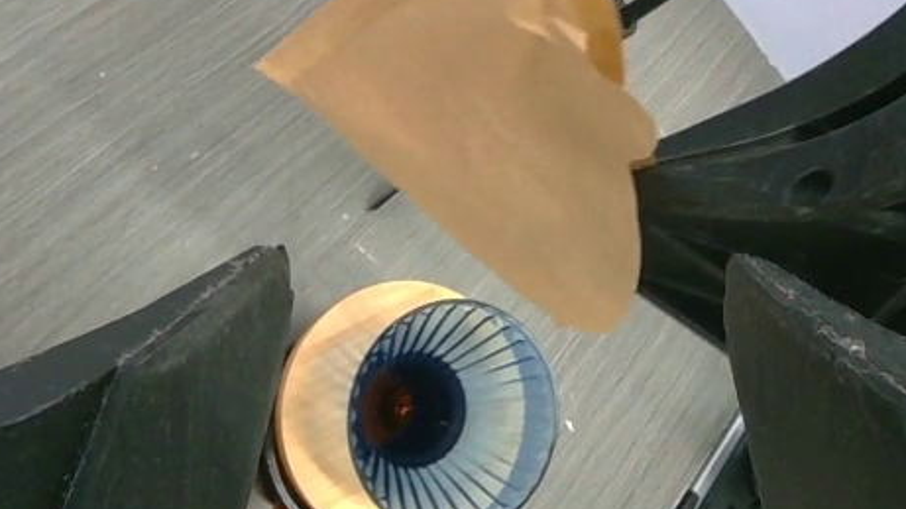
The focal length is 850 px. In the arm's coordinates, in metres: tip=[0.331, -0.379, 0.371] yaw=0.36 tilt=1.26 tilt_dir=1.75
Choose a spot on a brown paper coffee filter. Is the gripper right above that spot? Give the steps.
Brown paper coffee filter: at (453, 61)
Where the gripper would land: (189, 400)
Offset right in the image: about -0.006 m, after correcting for the viewing angle (in raw pixels, the point is right of the landing spot)
Offset up in the image: about 0.043 m
Image right, in the arm's axes = (cos(yaw), sin(yaw)) = (cos(0.36), sin(0.36)) = (0.936, 0.352)
Image up, in the arm's axes = (-sin(yaw), cos(yaw)) = (-0.352, 0.936)
Move = offset right * image right + offset up * image up = -0.006 * (0.936, 0.352) + 0.043 * (-0.352, 0.936) = (-0.021, 0.038) m
Target = tip + move = (0.331, -0.379) + (-0.021, 0.038) = (0.310, -0.341) m
Length of the move = sqrt((-0.021)^2 + 0.038^2) = 0.043 m
Lined up (within 0.02 m)? 0.043 >= 0.02, so no
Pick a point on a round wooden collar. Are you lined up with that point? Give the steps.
Round wooden collar: at (319, 376)
Where the gripper would land: (189, 400)
Offset right in the image: about 0.041 m
Offset up in the image: about 0.006 m
Image right, in the arm's axes = (cos(yaw), sin(yaw)) = (cos(0.36), sin(0.36)) = (0.936, 0.352)
Image up, in the arm's axes = (-sin(yaw), cos(yaw)) = (-0.352, 0.936)
Move = offset right * image right + offset up * image up = 0.041 * (0.936, 0.352) + 0.006 * (-0.352, 0.936) = (0.036, 0.020) m
Target = tip + move = (0.331, -0.379) + (0.036, 0.020) = (0.367, -0.359) m
Length of the move = sqrt(0.036^2 + 0.020^2) = 0.041 m
Lined up (within 0.02 m)? 0.041 >= 0.02, so no
